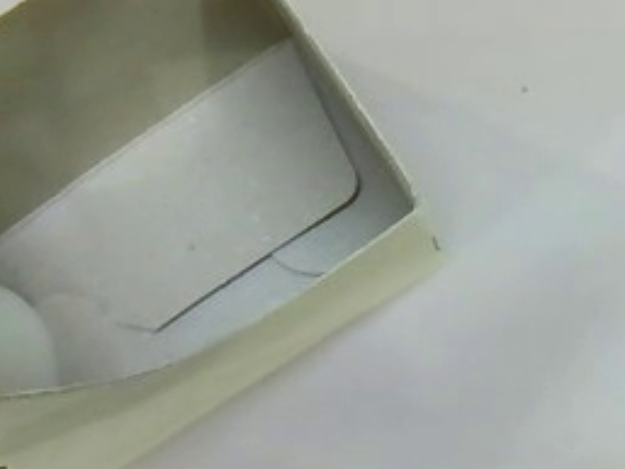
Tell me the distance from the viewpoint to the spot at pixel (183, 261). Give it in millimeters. 257 mm.
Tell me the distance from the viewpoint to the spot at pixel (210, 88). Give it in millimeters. 264 mm.
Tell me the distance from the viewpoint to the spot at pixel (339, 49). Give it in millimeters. 260 mm.
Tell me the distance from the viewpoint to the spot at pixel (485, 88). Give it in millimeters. 250 mm.
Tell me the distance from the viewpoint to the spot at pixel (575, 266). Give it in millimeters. 236 mm.
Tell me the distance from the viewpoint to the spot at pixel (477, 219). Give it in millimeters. 243 mm.
